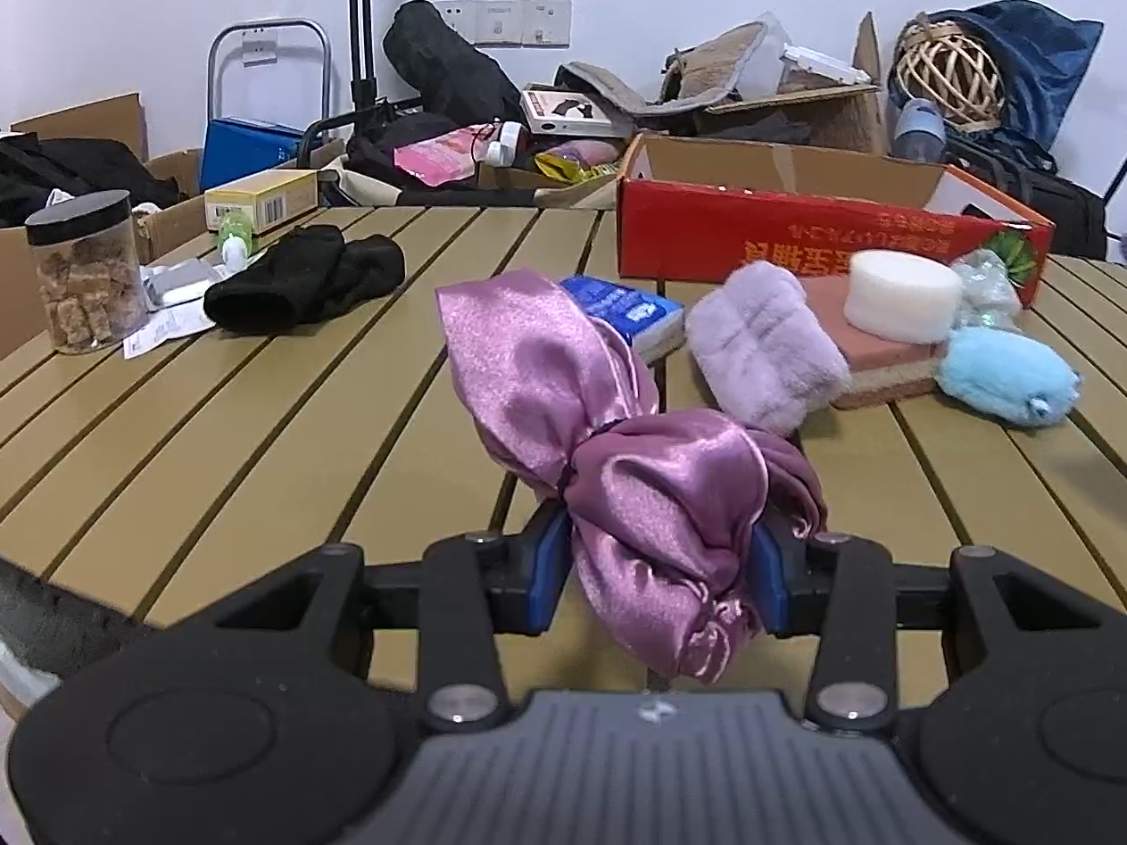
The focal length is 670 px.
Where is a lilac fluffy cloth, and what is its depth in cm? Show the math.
Position in the image: (766, 343)
Edge pixels: (707, 385), (817, 320)
Span in pixels = sqrt((817 - 707)^2 + (385 - 320)^2) = 128 px
True span ≈ 5.6 cm
Distance from the camera = focal length * true span / span in pixels = 670 * 5.6 / 128 = 29.3 cm
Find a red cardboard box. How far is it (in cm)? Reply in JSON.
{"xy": [808, 228], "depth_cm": 45.0}
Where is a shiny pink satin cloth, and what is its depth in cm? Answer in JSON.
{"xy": [630, 453], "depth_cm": 12.6}
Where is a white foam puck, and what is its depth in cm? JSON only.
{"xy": [902, 296], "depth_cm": 31.6}
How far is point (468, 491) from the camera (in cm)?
25.2
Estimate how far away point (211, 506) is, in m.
0.221
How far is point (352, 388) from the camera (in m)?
0.315
